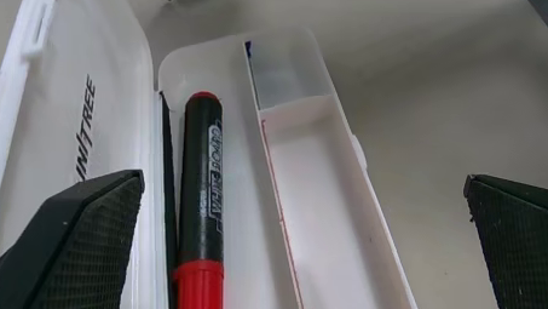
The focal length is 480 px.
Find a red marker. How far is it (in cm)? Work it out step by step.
Position in the image: (197, 274)
Edge pixels: (180, 225), (221, 225)
Span in the image = 221 - 180 = 41 px
True span: about 1.4 cm
Distance from the camera = focal length * true span / span in the image = 480 * 1.4 / 41 = 16.4 cm
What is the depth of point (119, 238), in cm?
8.8
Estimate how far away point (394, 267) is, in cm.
14.4
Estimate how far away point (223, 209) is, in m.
0.183
